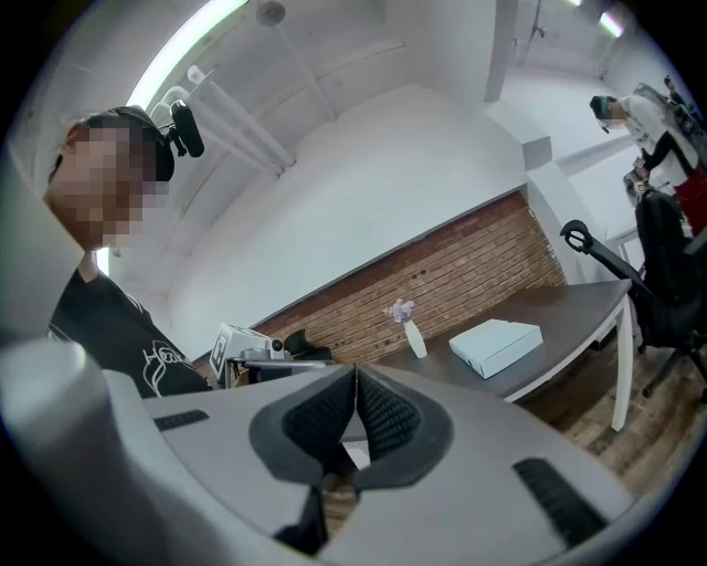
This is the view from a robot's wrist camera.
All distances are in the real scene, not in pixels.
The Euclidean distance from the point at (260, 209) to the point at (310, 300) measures 1.2 m.
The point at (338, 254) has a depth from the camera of 1.2 m.
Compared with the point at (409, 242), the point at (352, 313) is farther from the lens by 0.2 m.
